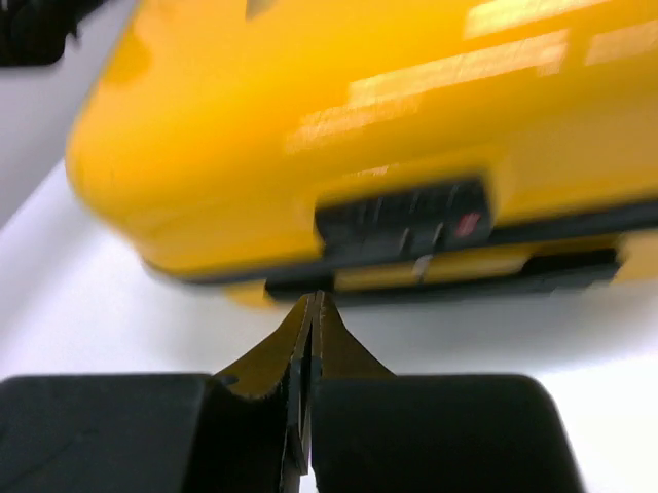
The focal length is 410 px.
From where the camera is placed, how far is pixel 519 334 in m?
0.304

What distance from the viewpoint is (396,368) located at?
32.0cm

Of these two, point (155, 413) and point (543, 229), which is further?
point (543, 229)

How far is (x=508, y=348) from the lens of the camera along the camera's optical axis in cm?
30.2

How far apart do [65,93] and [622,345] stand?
87.7 cm

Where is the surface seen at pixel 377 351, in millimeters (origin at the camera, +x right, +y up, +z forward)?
(38, -83, 330)

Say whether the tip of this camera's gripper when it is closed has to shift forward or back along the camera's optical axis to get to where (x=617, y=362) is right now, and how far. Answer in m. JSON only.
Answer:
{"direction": "forward", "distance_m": 0.125}

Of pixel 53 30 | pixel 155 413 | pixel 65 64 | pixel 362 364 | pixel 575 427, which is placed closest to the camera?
pixel 155 413

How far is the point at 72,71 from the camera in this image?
71.5cm

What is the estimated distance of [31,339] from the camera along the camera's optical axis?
486 millimetres

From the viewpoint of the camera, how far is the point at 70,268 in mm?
535

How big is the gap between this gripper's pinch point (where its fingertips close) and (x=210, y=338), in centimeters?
28.7

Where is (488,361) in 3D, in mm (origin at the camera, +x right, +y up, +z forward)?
(118, -83, 302)

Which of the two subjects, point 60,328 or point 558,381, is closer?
point 558,381

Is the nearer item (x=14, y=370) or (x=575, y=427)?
(x=575, y=427)

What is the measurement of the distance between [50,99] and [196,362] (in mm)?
603

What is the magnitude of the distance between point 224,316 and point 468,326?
0.234 meters

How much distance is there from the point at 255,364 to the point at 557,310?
288mm

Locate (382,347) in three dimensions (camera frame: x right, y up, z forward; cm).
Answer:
(4.2, -8.0, 33.0)

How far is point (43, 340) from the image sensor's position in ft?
1.568

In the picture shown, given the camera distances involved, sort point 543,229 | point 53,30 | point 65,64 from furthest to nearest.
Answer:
point 65,64, point 53,30, point 543,229

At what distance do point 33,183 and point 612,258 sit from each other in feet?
2.757

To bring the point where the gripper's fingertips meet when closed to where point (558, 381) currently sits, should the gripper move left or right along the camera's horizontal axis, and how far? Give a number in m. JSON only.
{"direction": "right", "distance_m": 0.163}

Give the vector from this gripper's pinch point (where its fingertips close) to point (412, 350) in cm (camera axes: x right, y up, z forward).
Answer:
(7.0, -6.1, 17.4)

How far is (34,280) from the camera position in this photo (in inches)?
21.54

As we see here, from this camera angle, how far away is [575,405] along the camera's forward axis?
10.63 inches

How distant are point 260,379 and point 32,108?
2.726ft
